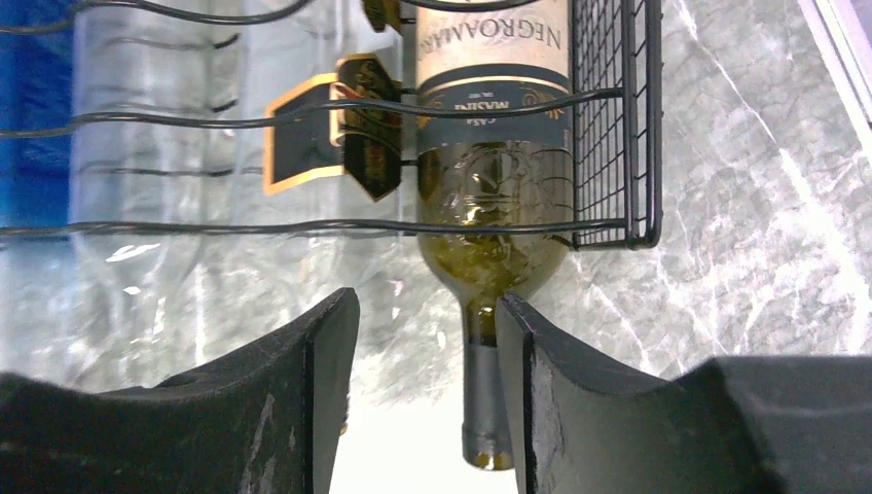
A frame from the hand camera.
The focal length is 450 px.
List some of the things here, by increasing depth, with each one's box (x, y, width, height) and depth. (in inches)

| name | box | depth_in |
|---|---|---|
| dark green wine bottle | [416, 0, 158, 470] | 7.5 |
| clear glass bottle | [231, 0, 168, 346] | 10.9 |
| clear glass bottle | [70, 0, 143, 389] | 11.2 |

